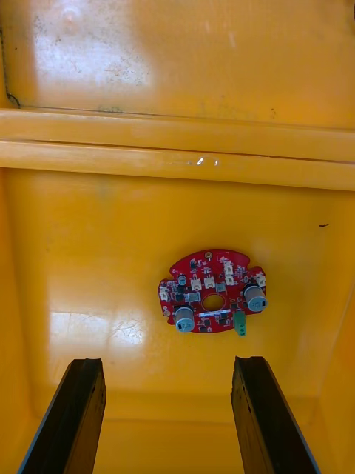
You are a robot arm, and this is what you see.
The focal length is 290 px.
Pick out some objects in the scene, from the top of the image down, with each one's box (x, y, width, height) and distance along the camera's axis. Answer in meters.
- yellow plastic bin: [0, 0, 355, 474], 0.157 m
- red circuit board: [158, 249, 108, 84], 0.243 m

